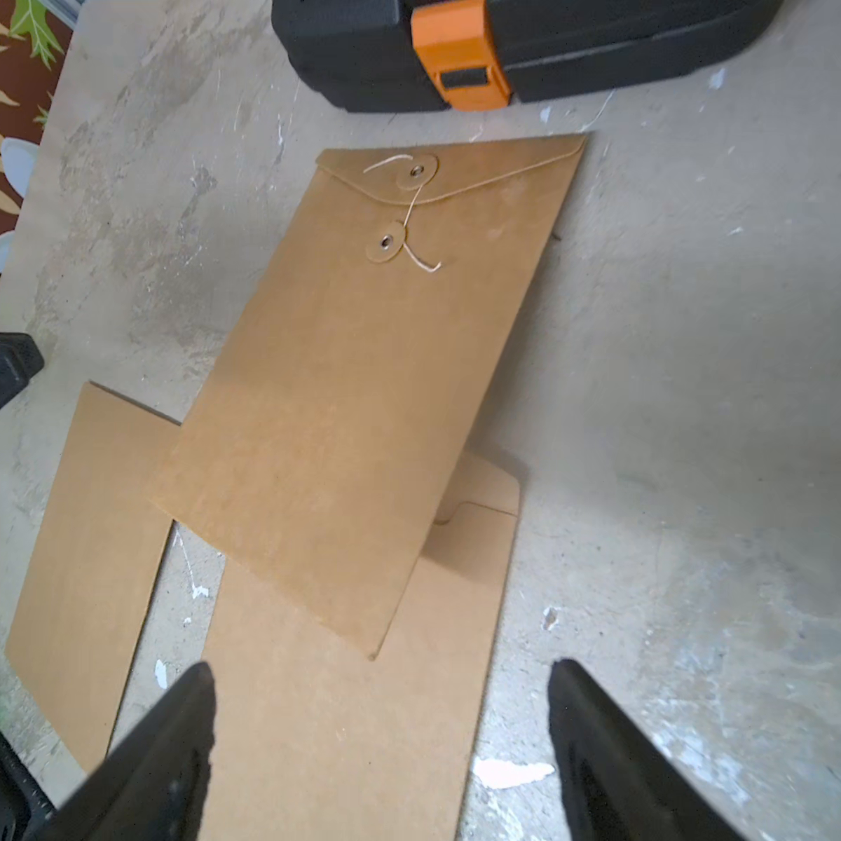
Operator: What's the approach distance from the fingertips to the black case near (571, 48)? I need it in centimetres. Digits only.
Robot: 18.2
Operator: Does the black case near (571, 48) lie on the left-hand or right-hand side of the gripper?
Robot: right
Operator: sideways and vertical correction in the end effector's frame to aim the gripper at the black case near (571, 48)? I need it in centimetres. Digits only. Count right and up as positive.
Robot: (7.9, 13.0)
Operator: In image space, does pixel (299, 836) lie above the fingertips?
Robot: no
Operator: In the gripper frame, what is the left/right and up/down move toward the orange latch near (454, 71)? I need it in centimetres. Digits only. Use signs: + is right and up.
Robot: (3.4, 12.7)
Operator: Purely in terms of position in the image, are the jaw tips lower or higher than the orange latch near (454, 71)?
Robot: lower
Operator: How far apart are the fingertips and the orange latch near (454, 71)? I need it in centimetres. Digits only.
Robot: 25.1
